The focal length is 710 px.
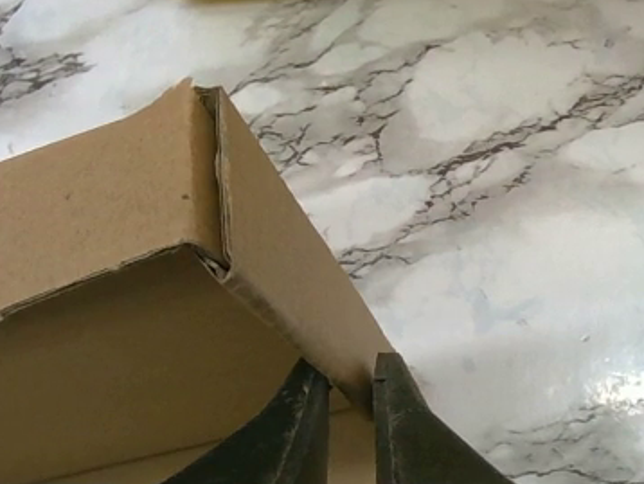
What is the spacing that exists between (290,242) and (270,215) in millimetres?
11

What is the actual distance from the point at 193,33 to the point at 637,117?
0.18 meters

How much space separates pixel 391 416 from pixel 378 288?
0.14 meters

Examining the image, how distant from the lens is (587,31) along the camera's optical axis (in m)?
0.25

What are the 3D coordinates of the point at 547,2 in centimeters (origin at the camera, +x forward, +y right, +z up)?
(25.9, 8.4, 8.8)

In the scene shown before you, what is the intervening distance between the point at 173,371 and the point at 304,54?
160 mm

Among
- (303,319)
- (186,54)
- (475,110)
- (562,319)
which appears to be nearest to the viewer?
(303,319)

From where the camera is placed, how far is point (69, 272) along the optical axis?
0.320 ft

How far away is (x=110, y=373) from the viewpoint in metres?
0.17

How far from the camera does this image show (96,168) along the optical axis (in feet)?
0.35

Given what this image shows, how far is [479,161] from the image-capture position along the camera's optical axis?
0.812 ft

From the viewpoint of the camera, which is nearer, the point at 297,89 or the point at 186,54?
the point at 297,89

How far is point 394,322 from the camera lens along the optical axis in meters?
0.24

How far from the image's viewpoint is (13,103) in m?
0.32

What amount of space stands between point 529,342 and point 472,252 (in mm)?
36

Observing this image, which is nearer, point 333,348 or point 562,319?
point 333,348

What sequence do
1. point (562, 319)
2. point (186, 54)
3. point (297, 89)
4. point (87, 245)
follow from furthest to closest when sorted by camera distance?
point (186, 54) → point (297, 89) → point (562, 319) → point (87, 245)

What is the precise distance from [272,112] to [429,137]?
0.06 metres

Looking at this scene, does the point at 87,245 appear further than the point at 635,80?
No

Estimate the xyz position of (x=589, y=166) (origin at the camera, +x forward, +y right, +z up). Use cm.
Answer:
(23.5, 9.1, 2.6)

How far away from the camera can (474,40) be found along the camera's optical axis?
263 millimetres

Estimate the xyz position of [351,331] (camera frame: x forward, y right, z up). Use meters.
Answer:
(0.158, 0.007, -0.020)

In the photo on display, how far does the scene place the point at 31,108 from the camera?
1.047ft
